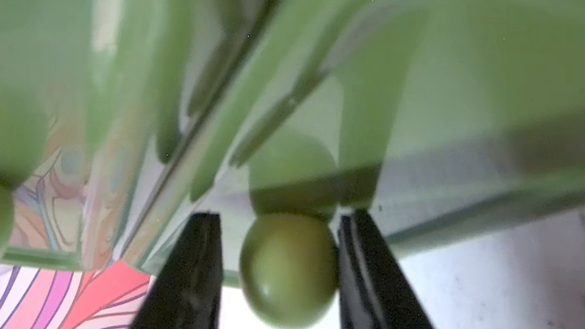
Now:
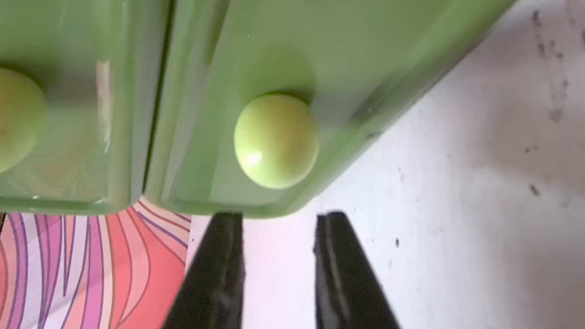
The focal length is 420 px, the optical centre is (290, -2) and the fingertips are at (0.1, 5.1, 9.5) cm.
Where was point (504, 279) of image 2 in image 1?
out of view
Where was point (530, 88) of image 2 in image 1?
[563, 256]
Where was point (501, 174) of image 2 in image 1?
out of view
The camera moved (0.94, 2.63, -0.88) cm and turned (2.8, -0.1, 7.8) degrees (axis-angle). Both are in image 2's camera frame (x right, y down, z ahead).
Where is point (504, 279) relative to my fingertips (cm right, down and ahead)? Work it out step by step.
Same point in image 1: out of view, so can't triangulate
Depth ≈ 8.9 cm
Right of the camera ≈ 4.6 cm
Down from the camera ≈ 5.6 cm
Offset = (right, down, depth) − fingertips = (4.6, 5.6, 8.9) − (0.1, 5.1, 9.5) = (4.5, 0.5, -0.6) cm
Would closing now pinch that exact spot? maybe
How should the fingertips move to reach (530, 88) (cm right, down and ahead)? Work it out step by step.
Same point in image 1: (563, 256)
Lens distortion: small
With the camera's turn undone = (563, 256) rotated by (-2.8, 0.1, -7.8) degrees = (607, 244)
Disparity in y = 244 − 88 = 156 px
Pixels from centre = 244 − (-2) = 246 px
Depth = (focal length × move down − pixels from centre × move ahead) / disparity = (420 × 2.63 − 246 × (-0.88)) / 156 = (1104.6 − (-216.48)) / 156 = 1321.08 / 156 = 8.5 cm
Right of the camera = (x − centre x) × depth / focal length = (530 − 290) × 8.5 / 420 = 4.9 cm
Down from the camera = (y − centre y) × depth / focal length = (88 − (-2)) × 8.5 / 420 = 1.8 cm
Offset = (right, down, depth) − fingertips = (4.9, 1.8, 8.5) − (0.1, 5.1, 9.5) = (4.8, -3.3, -1.0) cm
Would closing now pinch that exact spot? no
